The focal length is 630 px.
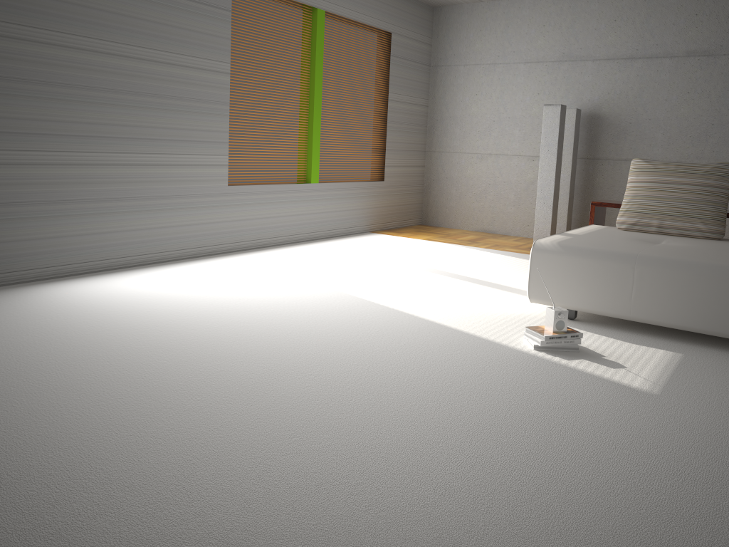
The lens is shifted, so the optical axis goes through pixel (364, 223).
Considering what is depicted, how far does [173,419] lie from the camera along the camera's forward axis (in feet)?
8.14

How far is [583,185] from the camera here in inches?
315

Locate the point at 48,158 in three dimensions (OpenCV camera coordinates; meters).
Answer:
(-2.33, -0.48, 4.64)

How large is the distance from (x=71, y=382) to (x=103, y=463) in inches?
31.5

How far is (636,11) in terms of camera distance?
749 centimetres

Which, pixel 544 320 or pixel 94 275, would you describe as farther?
pixel 94 275

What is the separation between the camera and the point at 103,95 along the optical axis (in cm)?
495

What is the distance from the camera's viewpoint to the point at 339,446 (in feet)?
7.62

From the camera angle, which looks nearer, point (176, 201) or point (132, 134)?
point (132, 134)

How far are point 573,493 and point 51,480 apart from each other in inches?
66.4

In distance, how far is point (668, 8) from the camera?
288 inches

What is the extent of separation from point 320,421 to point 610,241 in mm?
2789

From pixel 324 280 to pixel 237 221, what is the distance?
5.08ft

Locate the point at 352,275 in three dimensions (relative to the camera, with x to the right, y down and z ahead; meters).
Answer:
(-0.10, 0.45, 5.40)

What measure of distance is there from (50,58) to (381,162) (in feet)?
16.0

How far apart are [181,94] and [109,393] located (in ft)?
11.3

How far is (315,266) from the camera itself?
5.77 meters

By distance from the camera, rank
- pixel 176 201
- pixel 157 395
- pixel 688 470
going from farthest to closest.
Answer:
1. pixel 176 201
2. pixel 157 395
3. pixel 688 470

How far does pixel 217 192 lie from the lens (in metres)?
6.02

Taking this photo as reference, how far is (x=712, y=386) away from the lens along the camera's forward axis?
10.3ft

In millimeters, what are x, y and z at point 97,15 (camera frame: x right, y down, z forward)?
(-2053, -1595, 4833)

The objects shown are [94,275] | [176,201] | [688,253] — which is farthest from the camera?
[176,201]

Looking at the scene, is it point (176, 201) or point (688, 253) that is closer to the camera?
point (688, 253)
